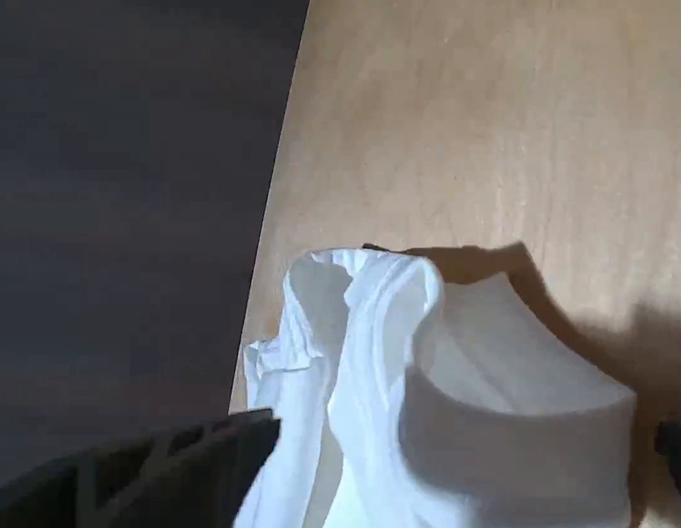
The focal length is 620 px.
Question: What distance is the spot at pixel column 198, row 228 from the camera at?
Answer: Approximately 0.872 m.

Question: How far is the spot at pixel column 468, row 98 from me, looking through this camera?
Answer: Approximately 0.196 m.

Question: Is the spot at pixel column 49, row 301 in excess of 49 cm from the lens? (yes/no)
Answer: Yes.

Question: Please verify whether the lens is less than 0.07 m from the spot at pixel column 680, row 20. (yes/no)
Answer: No.

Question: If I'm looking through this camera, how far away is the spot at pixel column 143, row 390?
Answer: Approximately 0.894 m.

